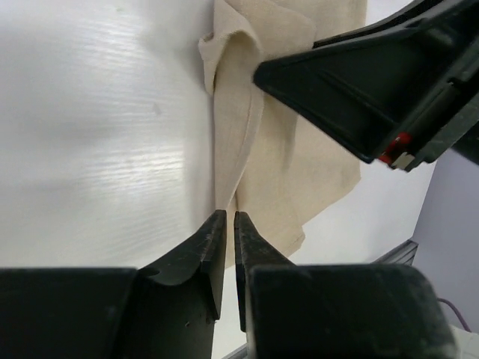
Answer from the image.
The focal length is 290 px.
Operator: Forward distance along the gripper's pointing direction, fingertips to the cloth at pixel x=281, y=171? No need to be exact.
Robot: 4 in
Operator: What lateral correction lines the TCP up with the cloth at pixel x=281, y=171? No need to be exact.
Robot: Right by 2 in
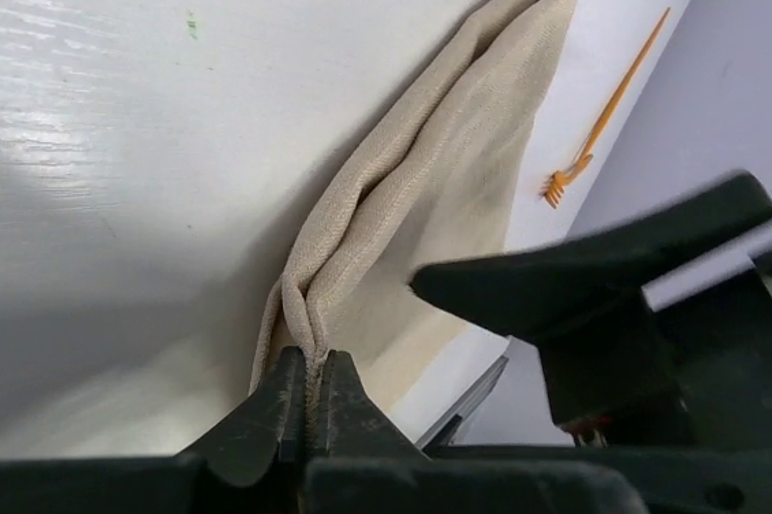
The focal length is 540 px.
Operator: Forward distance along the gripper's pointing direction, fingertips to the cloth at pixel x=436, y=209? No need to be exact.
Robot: 4 in
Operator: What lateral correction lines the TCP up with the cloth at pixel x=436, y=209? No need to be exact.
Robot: Right by 2 in
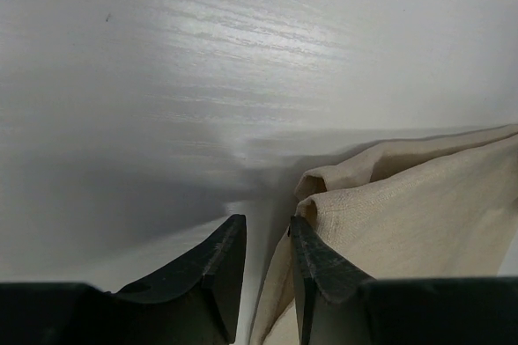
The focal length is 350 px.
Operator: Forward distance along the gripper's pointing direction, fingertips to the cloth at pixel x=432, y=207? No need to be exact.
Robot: 2 in
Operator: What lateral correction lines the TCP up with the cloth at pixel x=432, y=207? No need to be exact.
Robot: Right by 4 in
